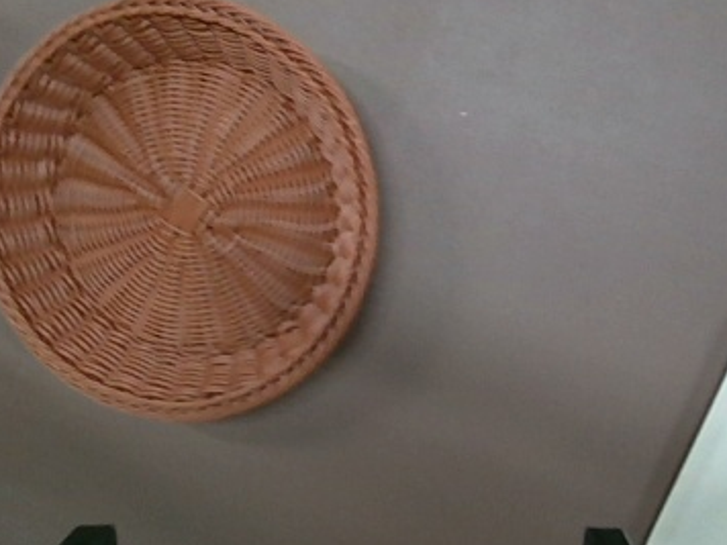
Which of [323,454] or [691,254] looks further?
[323,454]

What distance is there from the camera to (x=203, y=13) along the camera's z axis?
53.3 cm

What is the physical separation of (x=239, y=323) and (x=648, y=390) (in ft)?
1.00

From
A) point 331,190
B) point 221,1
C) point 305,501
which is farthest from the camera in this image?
point 305,501

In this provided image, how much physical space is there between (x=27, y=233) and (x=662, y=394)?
1.581ft

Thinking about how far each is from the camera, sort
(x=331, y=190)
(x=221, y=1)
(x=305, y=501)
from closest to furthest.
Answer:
(x=221, y=1), (x=331, y=190), (x=305, y=501)

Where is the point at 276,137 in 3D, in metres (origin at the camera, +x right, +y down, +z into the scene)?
(-0.061, -0.096, 0.576)

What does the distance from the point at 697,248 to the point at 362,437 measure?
283 mm

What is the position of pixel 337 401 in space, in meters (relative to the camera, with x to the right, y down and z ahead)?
(-0.018, 0.098, 0.605)

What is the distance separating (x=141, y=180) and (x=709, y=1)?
0.42 metres

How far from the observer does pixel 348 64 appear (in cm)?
57.5

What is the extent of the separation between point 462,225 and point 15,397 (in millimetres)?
384

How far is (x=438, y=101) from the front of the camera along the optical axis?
1.860ft

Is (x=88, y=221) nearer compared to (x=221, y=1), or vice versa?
(x=221, y=1)

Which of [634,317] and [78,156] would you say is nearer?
[634,317]

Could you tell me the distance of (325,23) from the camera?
0.57 m

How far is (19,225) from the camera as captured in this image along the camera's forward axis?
1.965 feet

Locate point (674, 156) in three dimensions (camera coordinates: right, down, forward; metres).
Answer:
(0.219, -0.082, 0.543)

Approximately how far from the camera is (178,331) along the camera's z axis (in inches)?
23.89

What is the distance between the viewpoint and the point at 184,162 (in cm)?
59.0

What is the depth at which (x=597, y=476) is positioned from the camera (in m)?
0.58

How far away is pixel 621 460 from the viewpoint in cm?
57.2

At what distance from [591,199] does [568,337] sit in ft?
0.33
